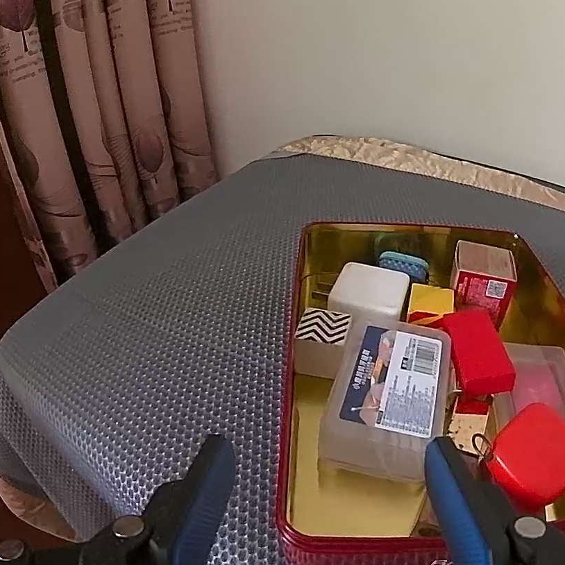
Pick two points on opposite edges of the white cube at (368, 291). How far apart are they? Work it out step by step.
Actual size ≈ 4.9 cm
Endpoints: (333, 284), (405, 299)
Apparent size = sqrt((405 - 333)^2 + (299 - 284)^2) = 74 px
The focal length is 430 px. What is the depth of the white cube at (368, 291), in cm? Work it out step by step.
Depth = focal length * actual size / apparent size = 430 * 4.9 / 74 = 28.5 cm
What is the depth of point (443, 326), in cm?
26.3
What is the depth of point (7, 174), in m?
0.52
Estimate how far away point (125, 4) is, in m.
0.52
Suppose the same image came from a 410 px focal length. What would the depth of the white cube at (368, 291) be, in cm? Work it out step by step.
Depth = focal length * actual size / apparent size = 410 * 4.9 / 74 = 27.1 cm
